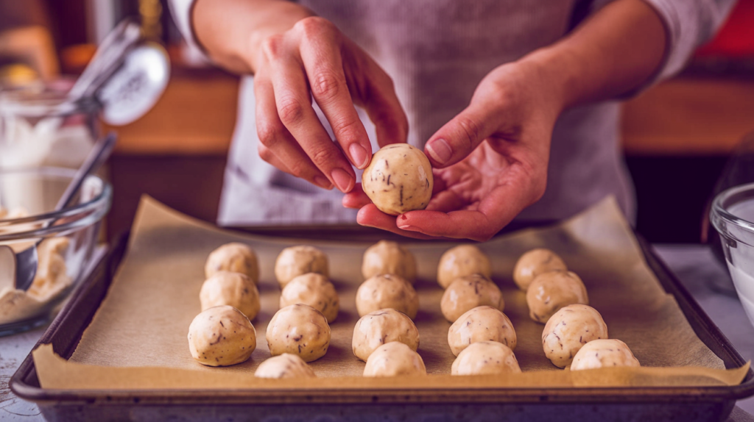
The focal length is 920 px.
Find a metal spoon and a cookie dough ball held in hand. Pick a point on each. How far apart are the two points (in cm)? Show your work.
Metal spoon: at (71, 191), depth ~ 56.2 cm
Cookie dough ball held in hand: at (398, 179), depth ~ 47.8 cm
Gap across the image ~ 19.9 cm
Depth gap = 56.2 - 47.8 = 8.4 cm
Total distance = sqrt(gap across the image**2 + depth gap**2) = sqrt(19.9**2 + 8.4**2) = 21.6 cm
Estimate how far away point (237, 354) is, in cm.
48.3
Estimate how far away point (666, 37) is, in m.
0.602
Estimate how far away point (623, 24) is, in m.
0.586
